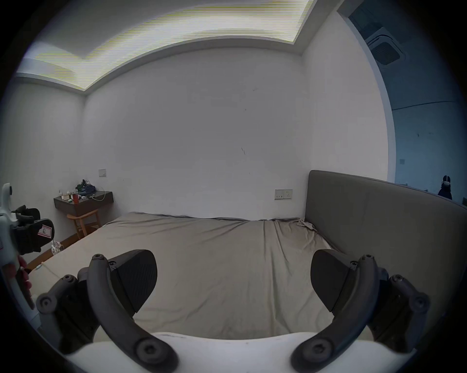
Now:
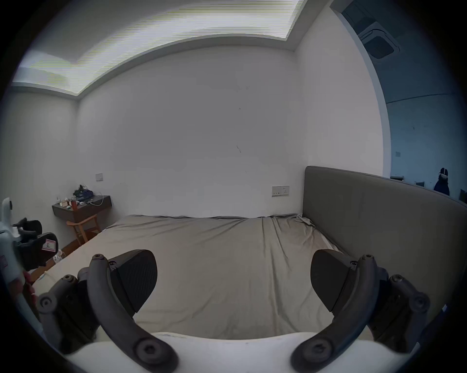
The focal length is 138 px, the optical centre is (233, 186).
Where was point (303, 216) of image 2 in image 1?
[305, 220]
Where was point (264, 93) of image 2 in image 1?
[270, 96]
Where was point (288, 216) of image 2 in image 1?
[290, 220]
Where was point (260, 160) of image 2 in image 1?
[264, 163]
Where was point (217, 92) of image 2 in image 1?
[223, 93]
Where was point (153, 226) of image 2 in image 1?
[154, 224]
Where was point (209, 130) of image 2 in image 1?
[213, 130]
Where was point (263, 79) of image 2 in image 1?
[269, 82]
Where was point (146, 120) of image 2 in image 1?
[151, 118]
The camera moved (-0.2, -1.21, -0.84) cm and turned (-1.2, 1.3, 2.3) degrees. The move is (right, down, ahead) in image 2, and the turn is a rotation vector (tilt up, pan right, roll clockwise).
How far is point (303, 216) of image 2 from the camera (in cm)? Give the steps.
In image 1: (305, 220)
Lens distortion: too large to triangulate
Depth ≈ 126.3 cm
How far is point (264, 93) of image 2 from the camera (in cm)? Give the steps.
In image 1: (270, 96)
Lens distortion: too large to triangulate
Depth ≈ 109.7 cm
